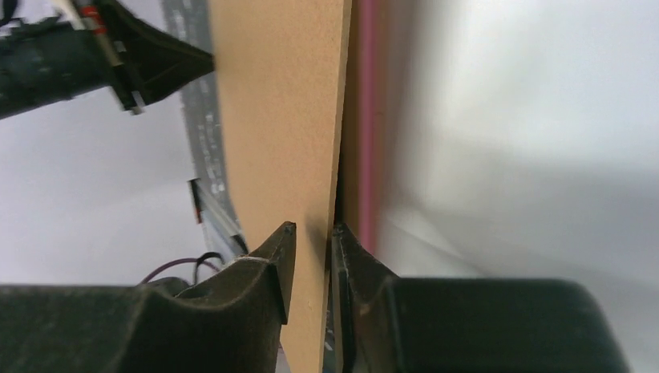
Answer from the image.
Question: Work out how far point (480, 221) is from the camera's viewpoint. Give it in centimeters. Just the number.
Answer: 14.3

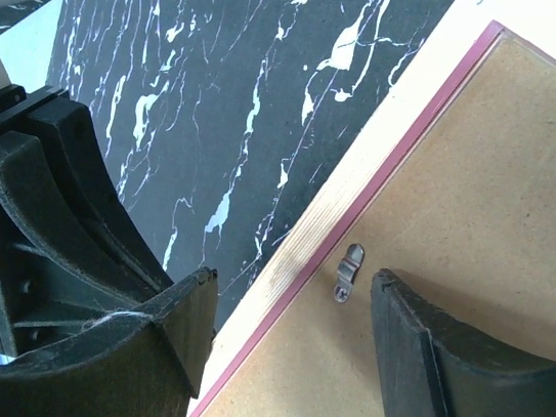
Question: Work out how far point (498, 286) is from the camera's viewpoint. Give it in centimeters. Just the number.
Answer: 12.3

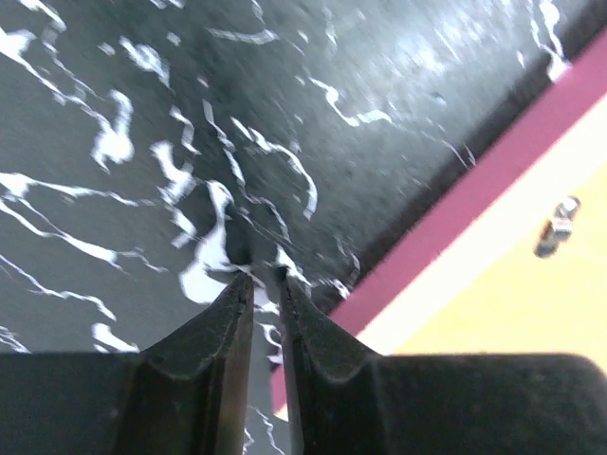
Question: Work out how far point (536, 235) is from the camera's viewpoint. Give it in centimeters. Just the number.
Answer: 14.6

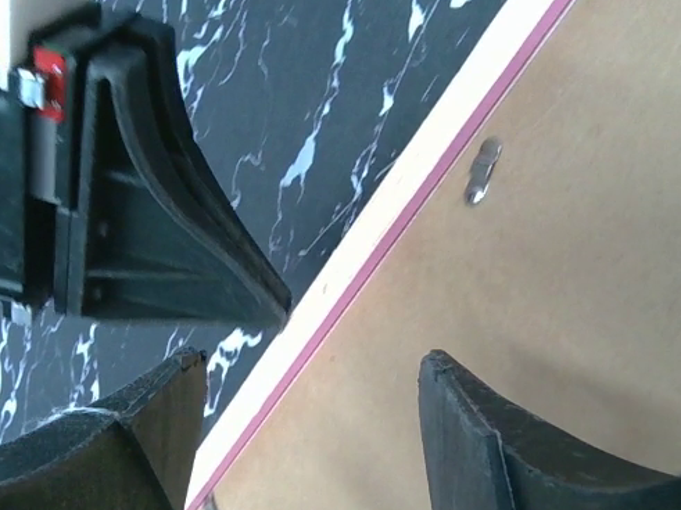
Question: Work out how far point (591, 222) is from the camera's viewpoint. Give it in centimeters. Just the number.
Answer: 18.8

